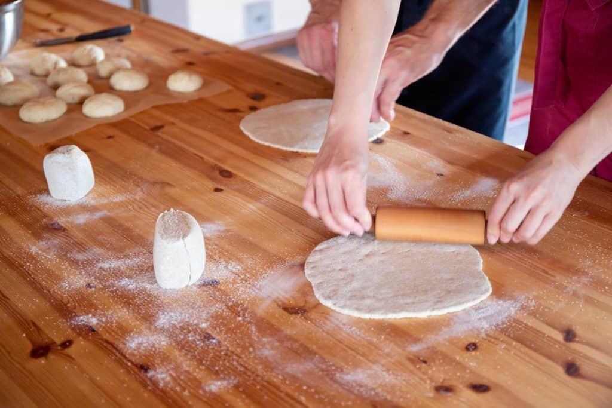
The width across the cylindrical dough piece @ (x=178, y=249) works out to 0.07 metres.
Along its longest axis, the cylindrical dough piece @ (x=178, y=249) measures 0.11 metres.
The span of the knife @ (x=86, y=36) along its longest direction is 0.22 metres.
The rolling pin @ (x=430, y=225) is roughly 0.05 metres across.
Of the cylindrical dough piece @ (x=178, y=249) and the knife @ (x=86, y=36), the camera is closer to the cylindrical dough piece.
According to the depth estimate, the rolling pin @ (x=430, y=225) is 1.60 metres from the camera.
